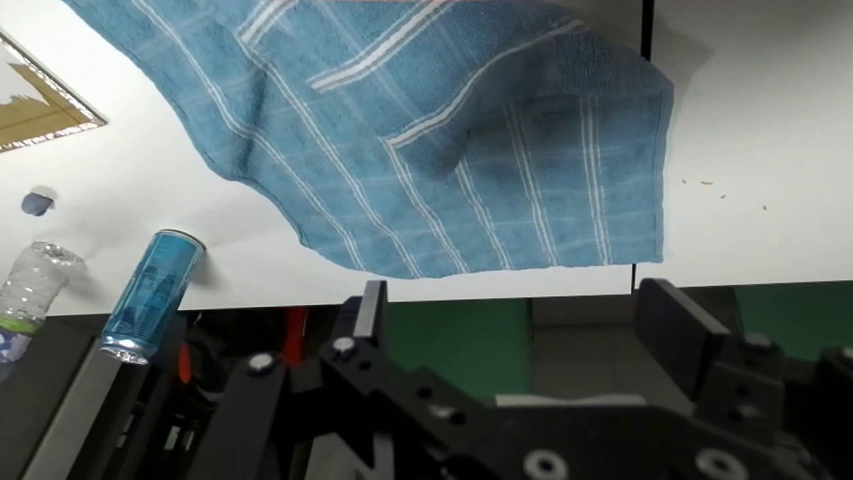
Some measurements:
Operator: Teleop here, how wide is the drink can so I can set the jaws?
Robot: 2.6 inches
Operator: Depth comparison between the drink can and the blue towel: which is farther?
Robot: the drink can
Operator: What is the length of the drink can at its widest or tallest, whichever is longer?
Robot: 6.7 inches
